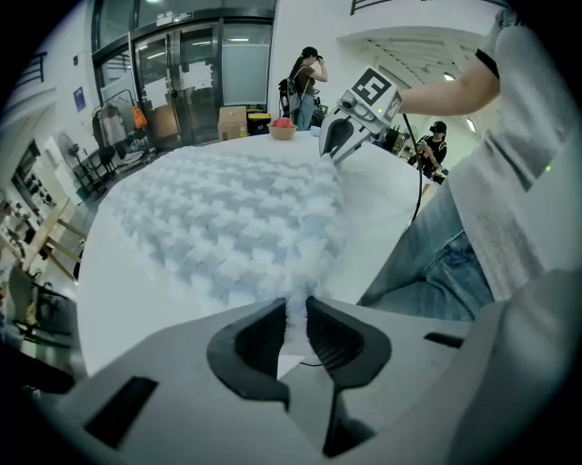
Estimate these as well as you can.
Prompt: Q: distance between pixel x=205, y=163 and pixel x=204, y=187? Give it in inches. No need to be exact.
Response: Just about 5 inches.

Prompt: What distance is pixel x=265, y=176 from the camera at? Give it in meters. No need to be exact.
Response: It's 0.26 meters away.

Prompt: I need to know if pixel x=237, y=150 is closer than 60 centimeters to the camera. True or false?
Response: true

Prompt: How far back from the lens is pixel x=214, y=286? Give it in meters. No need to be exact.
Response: That's 0.13 meters.

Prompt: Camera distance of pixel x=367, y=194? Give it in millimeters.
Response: Maybe 288 millimeters.

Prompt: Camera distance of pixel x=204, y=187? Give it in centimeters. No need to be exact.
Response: Its depth is about 22 centimeters.

